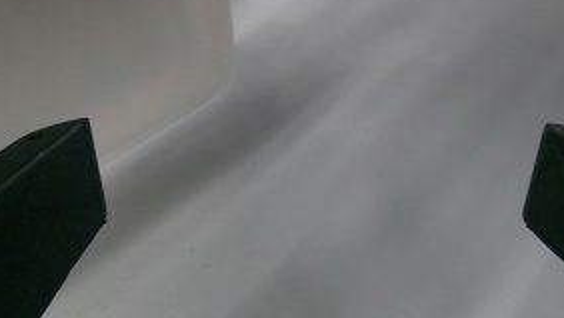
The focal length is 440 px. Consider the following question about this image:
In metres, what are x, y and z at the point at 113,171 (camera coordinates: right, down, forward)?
(-0.071, 0.005, 0.183)

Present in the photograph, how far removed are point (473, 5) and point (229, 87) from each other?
0.454 ft

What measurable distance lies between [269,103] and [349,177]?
52 millimetres

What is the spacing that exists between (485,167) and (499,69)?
0.191ft

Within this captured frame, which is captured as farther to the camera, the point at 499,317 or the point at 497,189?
the point at 497,189

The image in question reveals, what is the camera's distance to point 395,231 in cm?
16.0

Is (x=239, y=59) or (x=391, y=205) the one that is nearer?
(x=391, y=205)

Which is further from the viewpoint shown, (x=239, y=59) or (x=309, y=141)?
(x=239, y=59)

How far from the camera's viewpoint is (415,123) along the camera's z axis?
0.187m

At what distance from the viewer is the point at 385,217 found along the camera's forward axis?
16.3 cm

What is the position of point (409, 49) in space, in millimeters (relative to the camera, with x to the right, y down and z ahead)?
(63, -55, 213)

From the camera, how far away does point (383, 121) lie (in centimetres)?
18.9

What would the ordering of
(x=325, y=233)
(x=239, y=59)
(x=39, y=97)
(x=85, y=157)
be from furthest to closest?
(x=239, y=59) > (x=325, y=233) > (x=39, y=97) > (x=85, y=157)

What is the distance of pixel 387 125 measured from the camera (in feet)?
0.615

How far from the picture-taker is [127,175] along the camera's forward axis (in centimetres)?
18.1

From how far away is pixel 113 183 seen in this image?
180mm

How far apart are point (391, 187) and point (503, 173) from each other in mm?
45

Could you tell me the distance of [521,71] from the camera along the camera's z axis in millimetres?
200

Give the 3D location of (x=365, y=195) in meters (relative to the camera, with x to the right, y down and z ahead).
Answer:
(0.032, 0.014, 0.169)

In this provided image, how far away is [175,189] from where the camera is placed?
176mm

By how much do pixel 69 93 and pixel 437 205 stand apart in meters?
0.138

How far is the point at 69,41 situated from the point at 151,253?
0.258 ft

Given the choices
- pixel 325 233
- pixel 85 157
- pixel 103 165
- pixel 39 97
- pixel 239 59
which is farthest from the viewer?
pixel 239 59
